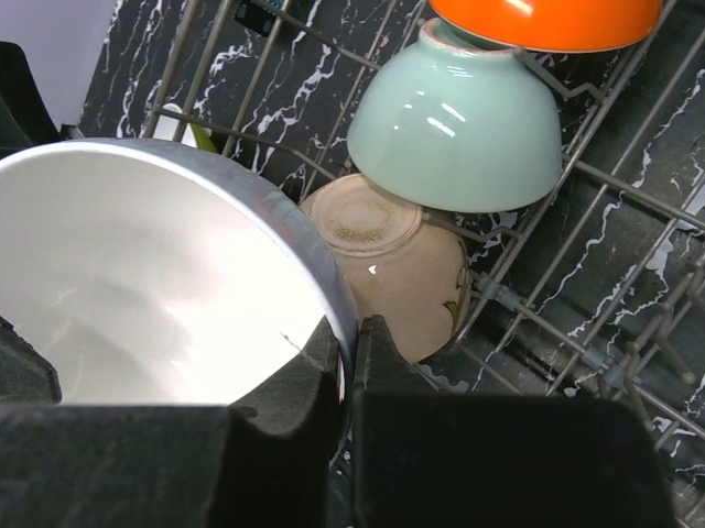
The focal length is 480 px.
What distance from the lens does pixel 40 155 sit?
11.6 cm

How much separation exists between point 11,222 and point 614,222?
11.74 inches

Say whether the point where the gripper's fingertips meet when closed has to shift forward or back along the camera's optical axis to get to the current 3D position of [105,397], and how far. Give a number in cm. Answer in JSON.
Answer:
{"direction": "forward", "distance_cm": 2.1}

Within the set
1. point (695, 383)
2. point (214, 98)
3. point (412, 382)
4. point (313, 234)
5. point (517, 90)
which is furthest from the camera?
point (214, 98)

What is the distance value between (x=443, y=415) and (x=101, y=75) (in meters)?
0.775

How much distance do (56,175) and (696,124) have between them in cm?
31.0

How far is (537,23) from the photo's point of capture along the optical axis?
0.204 metres

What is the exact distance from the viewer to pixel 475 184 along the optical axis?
222 mm

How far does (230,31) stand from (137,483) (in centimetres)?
55.4

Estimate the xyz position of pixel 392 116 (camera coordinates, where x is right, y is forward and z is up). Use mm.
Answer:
(20, 234, 73)

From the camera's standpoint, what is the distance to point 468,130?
0.218m

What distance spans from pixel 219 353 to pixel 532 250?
0.737 feet

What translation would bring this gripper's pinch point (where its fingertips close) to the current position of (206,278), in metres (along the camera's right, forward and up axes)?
(-0.051, 0.019, 0.014)

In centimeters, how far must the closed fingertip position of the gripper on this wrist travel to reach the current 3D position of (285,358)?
3.2

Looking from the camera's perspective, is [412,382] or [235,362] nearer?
[412,382]

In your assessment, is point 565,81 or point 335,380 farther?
point 565,81

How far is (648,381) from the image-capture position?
0.274 meters

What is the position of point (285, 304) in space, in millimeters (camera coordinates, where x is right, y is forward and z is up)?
(-22, 160, -13)

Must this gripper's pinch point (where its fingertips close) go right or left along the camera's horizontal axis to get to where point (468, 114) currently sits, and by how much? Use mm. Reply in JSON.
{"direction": "right", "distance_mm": 53}

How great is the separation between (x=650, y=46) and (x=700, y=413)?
218 millimetres

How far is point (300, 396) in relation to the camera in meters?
0.083

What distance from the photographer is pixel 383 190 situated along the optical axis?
0.827 ft

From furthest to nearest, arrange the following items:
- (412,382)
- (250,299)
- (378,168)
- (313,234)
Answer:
(378,168) → (250,299) → (313,234) → (412,382)

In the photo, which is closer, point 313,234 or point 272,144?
point 313,234

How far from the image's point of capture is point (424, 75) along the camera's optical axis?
0.740 ft

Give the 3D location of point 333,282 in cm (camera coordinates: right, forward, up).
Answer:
(-0.5, 12.1, -0.5)

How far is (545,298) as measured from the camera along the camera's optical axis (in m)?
0.312
